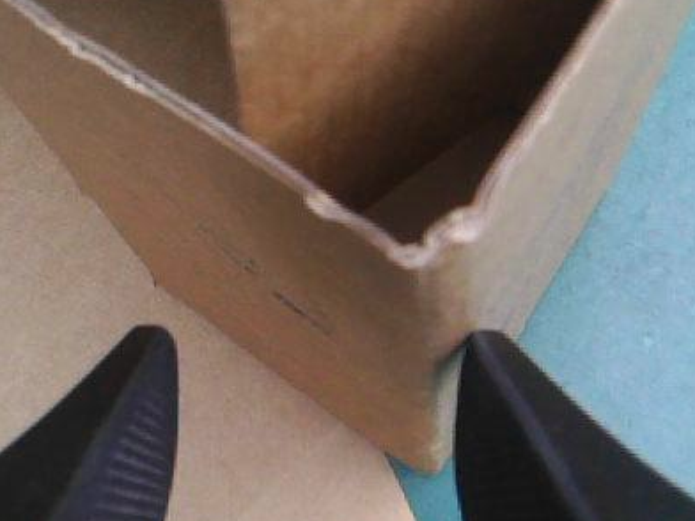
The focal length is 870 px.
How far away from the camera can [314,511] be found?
25.3 centimetres

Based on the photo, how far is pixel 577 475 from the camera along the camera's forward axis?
0.286ft

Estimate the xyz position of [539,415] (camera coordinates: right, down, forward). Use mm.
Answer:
(20, 16, 98)

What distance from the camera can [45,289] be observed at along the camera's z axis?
28.2 centimetres

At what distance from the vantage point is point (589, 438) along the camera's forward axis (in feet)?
0.31

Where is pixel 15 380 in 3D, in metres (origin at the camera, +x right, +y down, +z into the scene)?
(-0.103, 0.037, 0.276)

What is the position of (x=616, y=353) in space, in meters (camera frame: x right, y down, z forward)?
(0.075, 0.026, 0.256)

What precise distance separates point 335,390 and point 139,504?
11.2cm

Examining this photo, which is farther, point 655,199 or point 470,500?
point 655,199

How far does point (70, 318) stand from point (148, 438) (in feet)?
0.60

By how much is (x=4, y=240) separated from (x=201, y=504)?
0.360 feet

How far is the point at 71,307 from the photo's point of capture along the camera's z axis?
10.98 inches

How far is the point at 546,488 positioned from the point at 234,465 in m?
0.18

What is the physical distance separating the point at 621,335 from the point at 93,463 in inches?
7.88

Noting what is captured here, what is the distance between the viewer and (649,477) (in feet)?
0.29

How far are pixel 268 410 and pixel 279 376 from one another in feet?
0.03

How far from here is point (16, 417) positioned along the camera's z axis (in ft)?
0.89

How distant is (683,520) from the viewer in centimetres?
8.1

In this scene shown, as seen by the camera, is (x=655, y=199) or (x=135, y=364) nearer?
(x=135, y=364)

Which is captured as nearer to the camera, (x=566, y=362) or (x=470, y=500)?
(x=470, y=500)

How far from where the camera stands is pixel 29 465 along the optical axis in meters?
0.08
